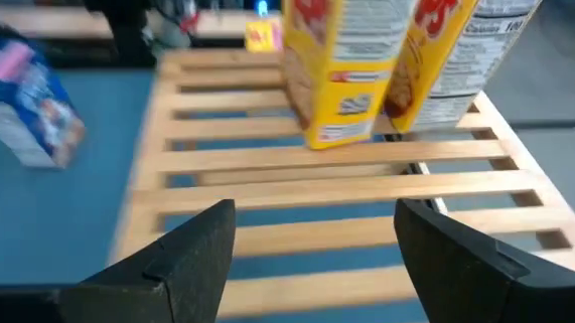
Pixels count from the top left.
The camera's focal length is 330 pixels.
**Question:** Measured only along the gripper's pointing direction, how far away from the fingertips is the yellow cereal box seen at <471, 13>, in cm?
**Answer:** 7 cm.

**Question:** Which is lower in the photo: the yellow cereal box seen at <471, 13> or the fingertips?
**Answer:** The fingertips.

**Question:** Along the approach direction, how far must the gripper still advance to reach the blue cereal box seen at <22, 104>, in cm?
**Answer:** 23 cm.

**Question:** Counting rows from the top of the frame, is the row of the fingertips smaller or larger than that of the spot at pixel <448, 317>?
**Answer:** Smaller.

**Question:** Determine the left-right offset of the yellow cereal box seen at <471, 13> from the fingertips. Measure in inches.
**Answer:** Right: 3 in.

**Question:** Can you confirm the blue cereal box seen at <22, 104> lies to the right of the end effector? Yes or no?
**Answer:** No.

